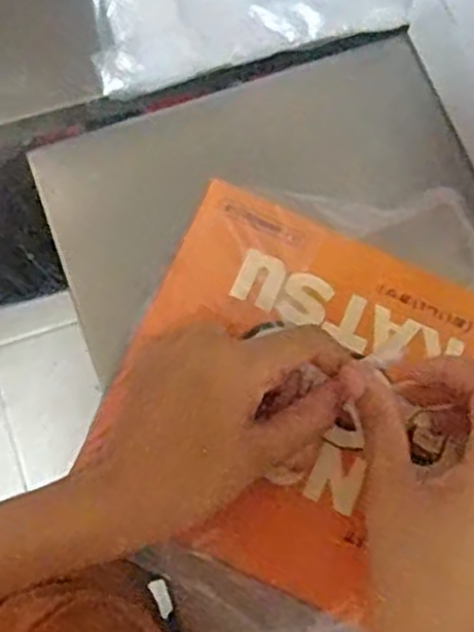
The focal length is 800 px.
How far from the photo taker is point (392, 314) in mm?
403

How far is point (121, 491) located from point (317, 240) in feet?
0.52

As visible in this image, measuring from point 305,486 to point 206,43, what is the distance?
384mm

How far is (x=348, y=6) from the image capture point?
0.64 m

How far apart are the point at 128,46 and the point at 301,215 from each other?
28.4 cm

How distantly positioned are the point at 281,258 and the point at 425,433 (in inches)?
4.30

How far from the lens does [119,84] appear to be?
1.992 feet

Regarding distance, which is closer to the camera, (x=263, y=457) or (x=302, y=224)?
(x=263, y=457)

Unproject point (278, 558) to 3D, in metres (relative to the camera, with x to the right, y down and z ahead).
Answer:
(0.019, 0.114, 0.384)

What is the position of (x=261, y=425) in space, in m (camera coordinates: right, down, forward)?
(0.011, 0.048, 0.356)

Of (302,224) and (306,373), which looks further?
(302,224)

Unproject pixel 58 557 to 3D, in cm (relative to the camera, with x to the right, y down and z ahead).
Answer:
(-7.6, 10.2, 33.9)

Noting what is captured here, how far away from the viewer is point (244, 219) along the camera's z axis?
16.09 inches

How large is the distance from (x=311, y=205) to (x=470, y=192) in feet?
0.86

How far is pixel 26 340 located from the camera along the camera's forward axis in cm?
133.0

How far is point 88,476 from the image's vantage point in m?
0.35

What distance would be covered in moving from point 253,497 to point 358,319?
10.1 cm

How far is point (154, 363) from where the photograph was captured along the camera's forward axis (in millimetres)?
360

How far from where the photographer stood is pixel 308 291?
0.40 m

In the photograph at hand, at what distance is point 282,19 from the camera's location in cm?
63.5
